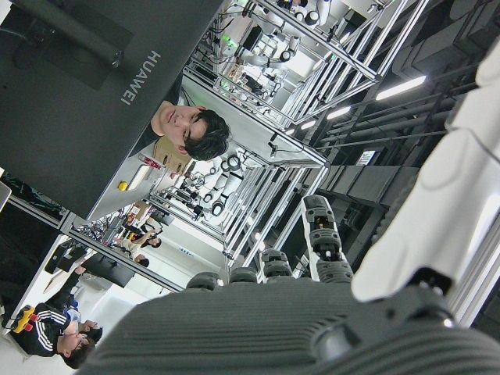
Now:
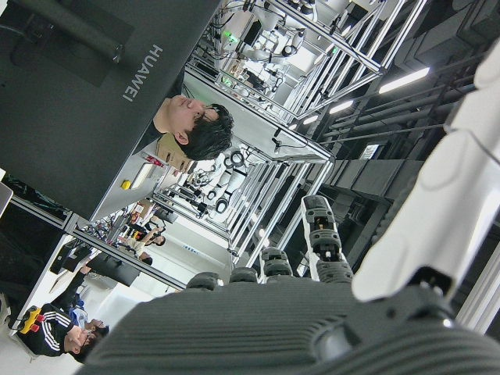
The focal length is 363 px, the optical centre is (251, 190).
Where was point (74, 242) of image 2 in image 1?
[69, 242]
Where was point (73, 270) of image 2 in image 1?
[67, 270]
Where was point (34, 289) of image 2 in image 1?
[29, 288]
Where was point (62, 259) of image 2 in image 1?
[57, 259]
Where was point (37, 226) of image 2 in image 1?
[32, 226]
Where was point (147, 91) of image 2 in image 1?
[145, 94]
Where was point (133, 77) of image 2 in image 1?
[131, 82]
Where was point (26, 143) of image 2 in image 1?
[26, 143]
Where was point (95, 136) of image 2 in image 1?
[93, 137]
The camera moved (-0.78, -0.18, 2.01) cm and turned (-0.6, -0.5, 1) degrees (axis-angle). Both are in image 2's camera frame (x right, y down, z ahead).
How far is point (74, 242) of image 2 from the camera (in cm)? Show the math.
Match in image 1: (69, 242)
Lens distortion: small
Corrected for the turn = (69, 242) rotated by (0.6, 0.5, -1) degrees = (74, 241)
Shift in y = 241 − 242 = -1 px, too small to triangulate
Depth by eye ≈ 222.1 cm
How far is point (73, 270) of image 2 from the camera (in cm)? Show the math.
Match in image 1: (67, 270)
Lens distortion: small
Corrected for the turn = (67, 270) rotated by (0.6, 0.5, -1) degrees = (73, 269)
Shift in y = 269 − 270 = -1 px, too small to triangulate
Depth by eye ≈ 216.9 cm
